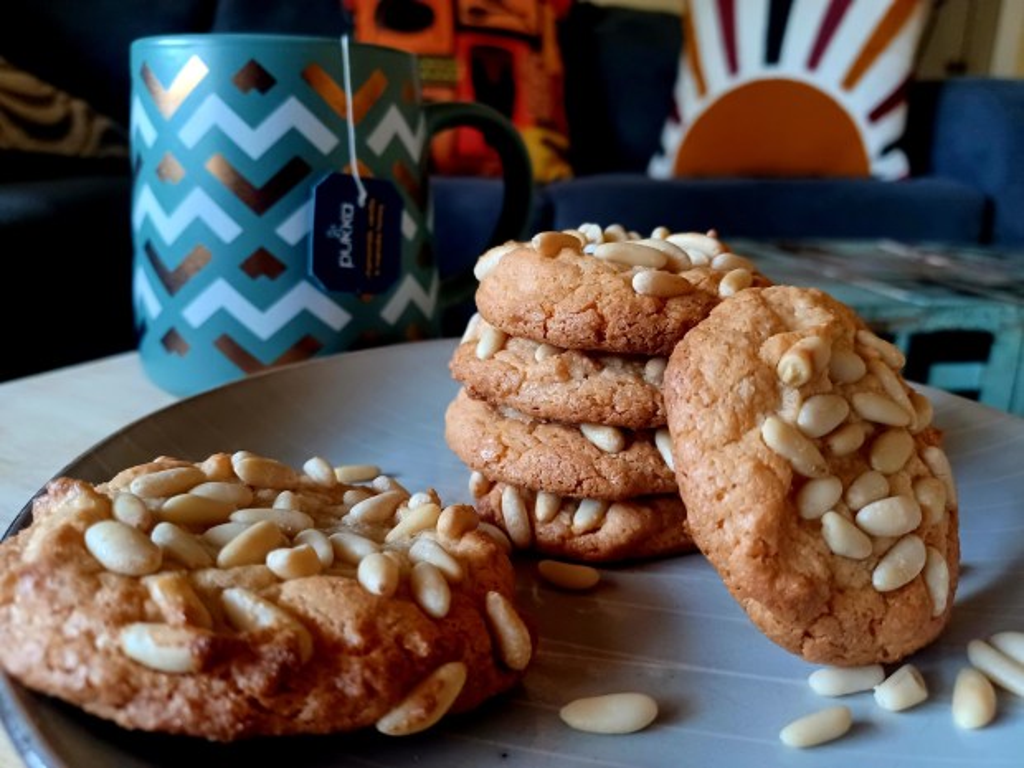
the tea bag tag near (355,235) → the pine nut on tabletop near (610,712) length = 15.5 cm
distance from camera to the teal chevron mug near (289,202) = 34.8 cm
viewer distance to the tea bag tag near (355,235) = 35.5 cm
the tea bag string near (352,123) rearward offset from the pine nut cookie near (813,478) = 9.2 cm
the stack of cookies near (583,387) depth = 28.9 cm
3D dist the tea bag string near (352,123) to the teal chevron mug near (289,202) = 2.4 cm
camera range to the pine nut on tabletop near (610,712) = 24.2 cm
